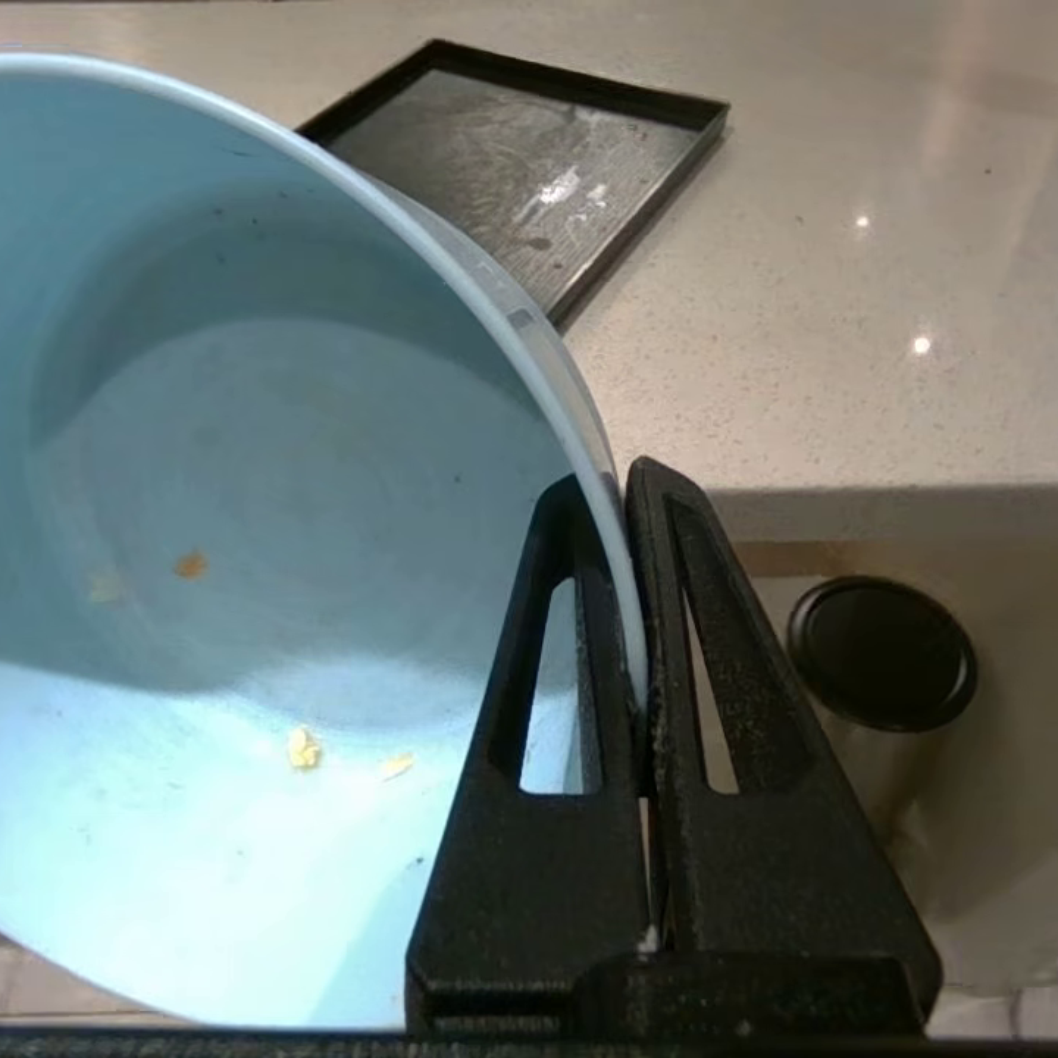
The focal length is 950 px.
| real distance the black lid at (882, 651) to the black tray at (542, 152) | 0.659 m |
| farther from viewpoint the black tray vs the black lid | the black lid |
